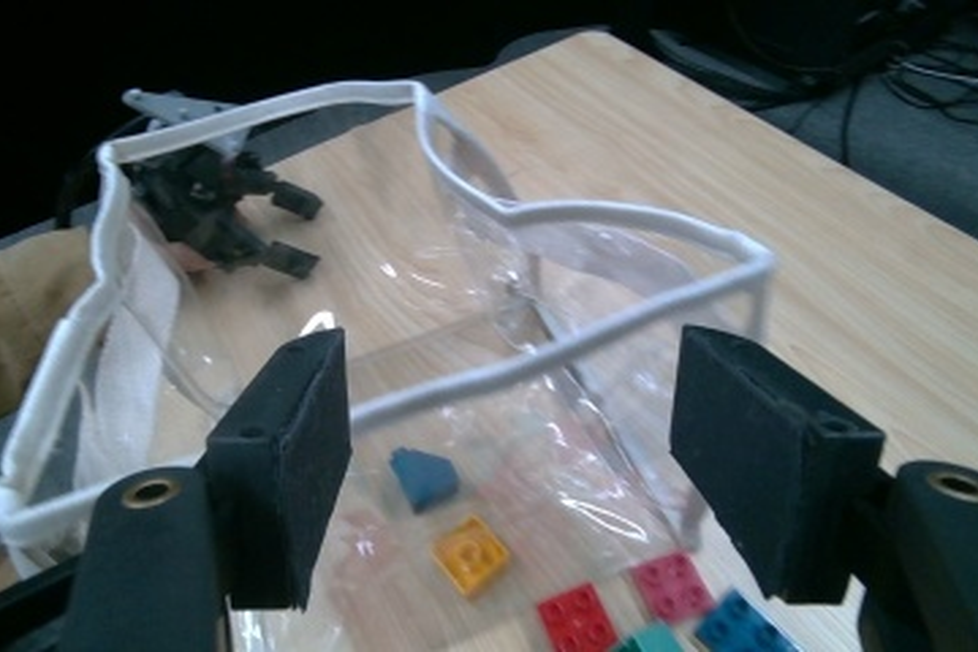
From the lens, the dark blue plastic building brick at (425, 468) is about 14.1 in away.
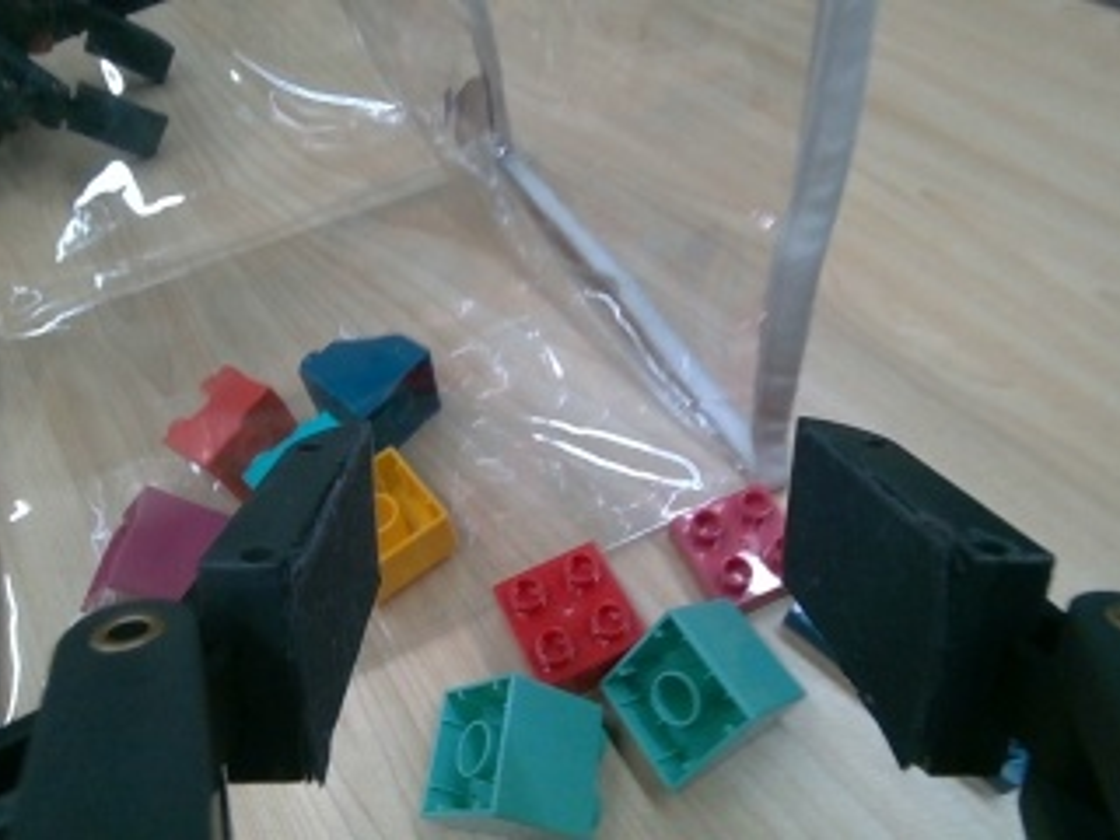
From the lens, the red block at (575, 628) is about 7.8 in away.
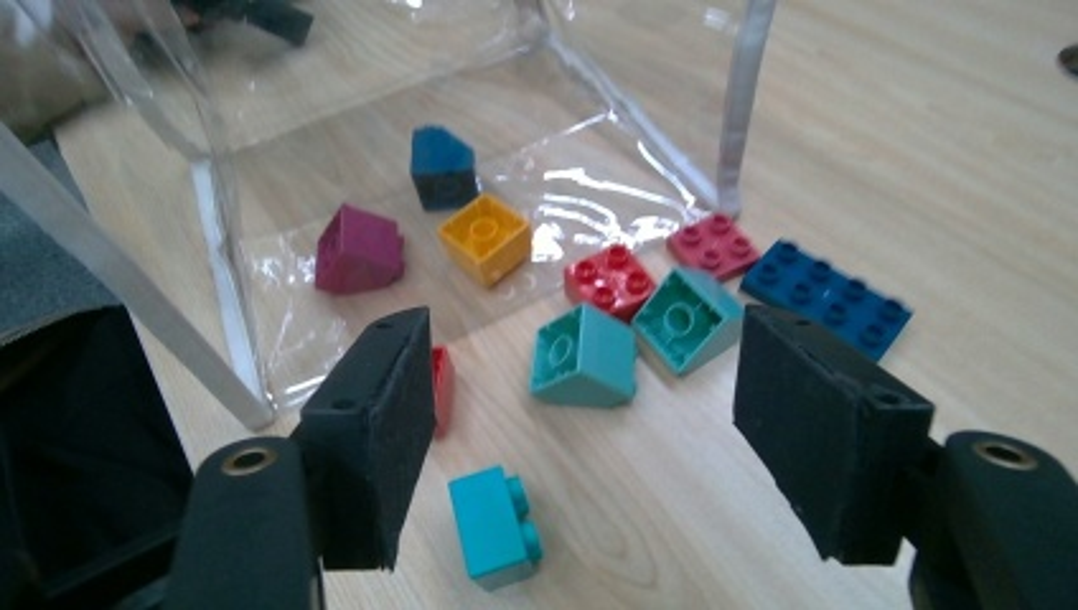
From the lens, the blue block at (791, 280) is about 9.6 in away.
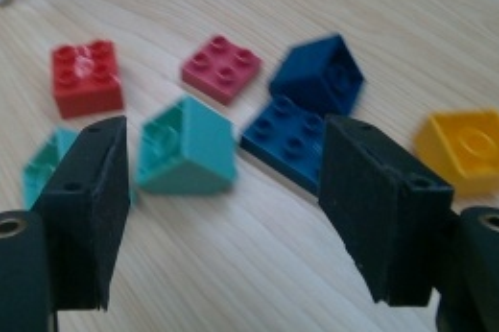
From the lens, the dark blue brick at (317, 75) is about 7.3 in away.
